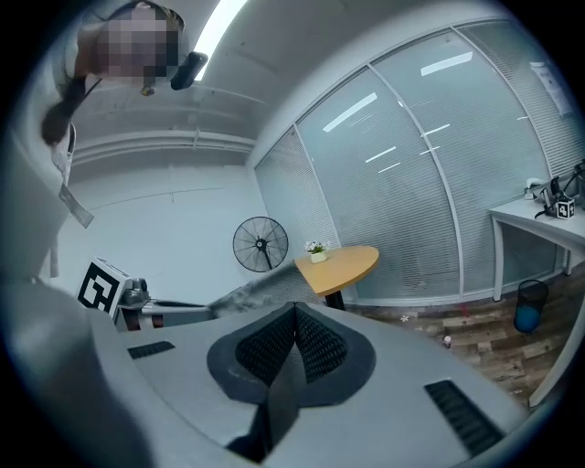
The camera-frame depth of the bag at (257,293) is 19cm.
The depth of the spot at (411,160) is 83cm.
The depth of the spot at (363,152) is 109cm.
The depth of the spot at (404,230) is 101cm.
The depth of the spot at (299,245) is 192cm.
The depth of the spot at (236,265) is 195cm.
